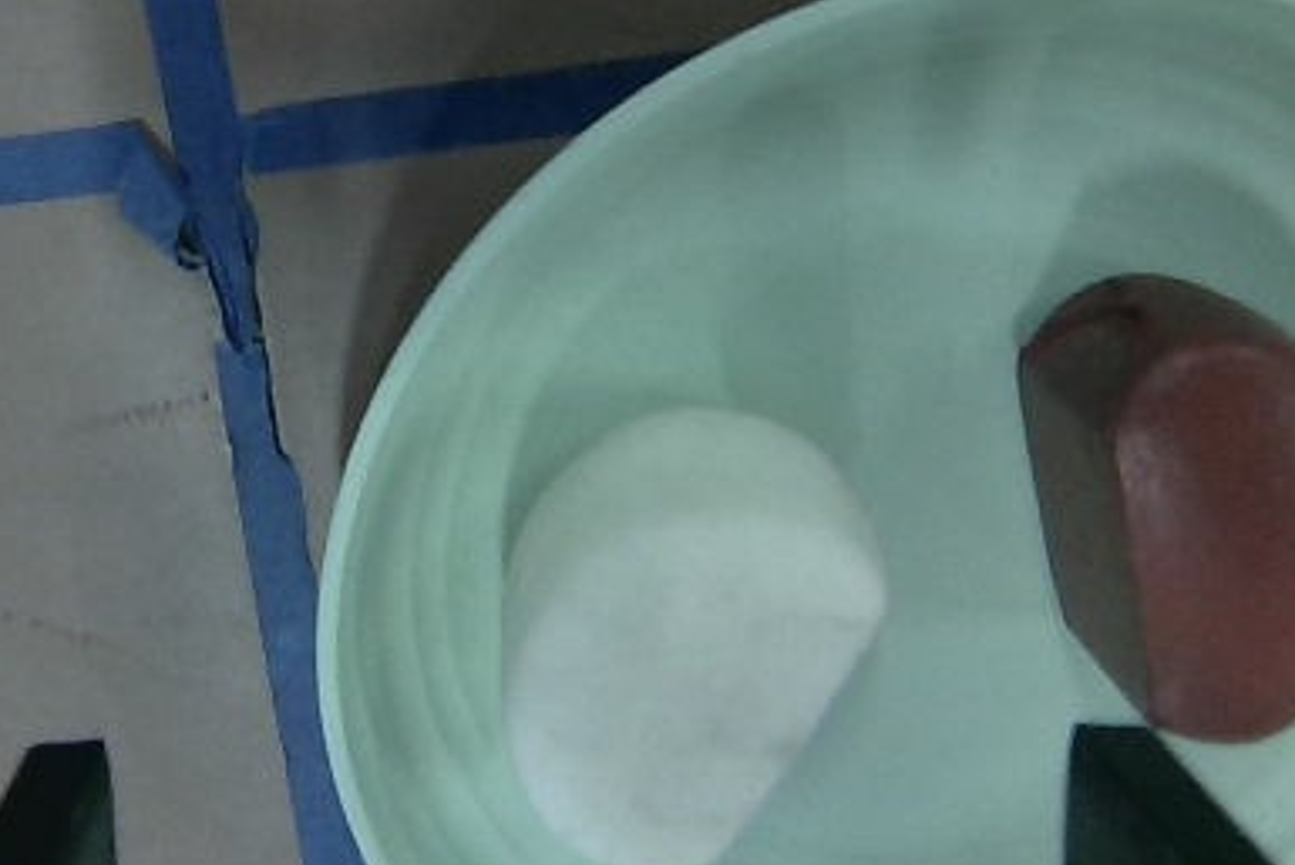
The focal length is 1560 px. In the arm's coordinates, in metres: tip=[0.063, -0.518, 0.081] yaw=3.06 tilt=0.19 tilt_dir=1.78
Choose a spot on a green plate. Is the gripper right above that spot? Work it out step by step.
Green plate: at (819, 237)
Where the gripper would land: (514, 454)
Offset right in the picture: about 0.045 m
Offset up in the picture: about 0.033 m
Picture right, in the arm's axes = (cos(yaw), sin(yaw)) = (cos(3.06), sin(3.06)) = (-0.997, 0.082)
Picture up, in the arm's axes = (-sin(yaw), cos(yaw)) = (-0.082, -0.997)
Move = offset right * picture right + offset up * picture up = 0.045 * (-0.997, 0.082) + 0.033 * (-0.082, -0.997) = (-0.048, -0.029) m
Target = tip + move = (0.063, -0.518) + (-0.048, -0.029) = (0.015, -0.547) m
Length of the move = sqrt((-0.048)^2 + (-0.029)^2) = 0.056 m
Lined up (within 0.02 m)? 0.056 >= 0.02, so no
